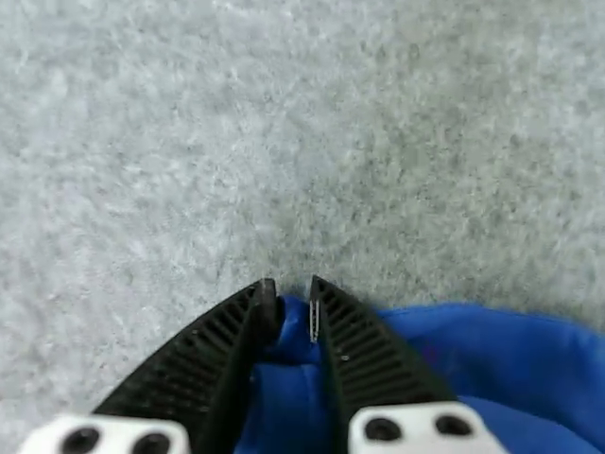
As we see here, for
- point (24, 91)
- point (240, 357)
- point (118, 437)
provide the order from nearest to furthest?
point (118, 437), point (240, 357), point (24, 91)

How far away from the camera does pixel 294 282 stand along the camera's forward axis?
13.6cm

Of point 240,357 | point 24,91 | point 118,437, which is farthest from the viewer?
point 24,91

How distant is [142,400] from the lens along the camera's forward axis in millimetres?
83

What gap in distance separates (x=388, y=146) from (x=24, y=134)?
0.367 feet

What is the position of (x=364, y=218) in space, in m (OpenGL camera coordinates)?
(0.023, 0.001, -0.136)

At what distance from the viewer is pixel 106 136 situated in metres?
0.132

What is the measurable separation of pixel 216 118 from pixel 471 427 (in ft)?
0.344

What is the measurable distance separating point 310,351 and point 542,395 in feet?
0.219

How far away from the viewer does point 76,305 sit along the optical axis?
0.437 ft

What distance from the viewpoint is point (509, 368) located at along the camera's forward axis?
12.2cm

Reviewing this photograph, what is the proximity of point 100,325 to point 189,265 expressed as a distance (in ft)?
0.108

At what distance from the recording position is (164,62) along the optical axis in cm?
13.2

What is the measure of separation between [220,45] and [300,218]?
59 mm

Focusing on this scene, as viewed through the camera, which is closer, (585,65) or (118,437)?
(118,437)

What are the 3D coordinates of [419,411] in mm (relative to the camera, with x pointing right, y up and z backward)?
(23, -34, -77)

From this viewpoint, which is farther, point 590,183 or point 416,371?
point 590,183

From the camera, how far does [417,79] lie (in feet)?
0.444

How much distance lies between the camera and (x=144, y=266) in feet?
0.438

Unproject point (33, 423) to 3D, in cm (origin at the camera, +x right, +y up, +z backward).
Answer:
(-8.0, -6.3, -13.4)

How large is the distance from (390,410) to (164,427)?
0.130 ft

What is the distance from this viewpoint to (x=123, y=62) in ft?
0.432
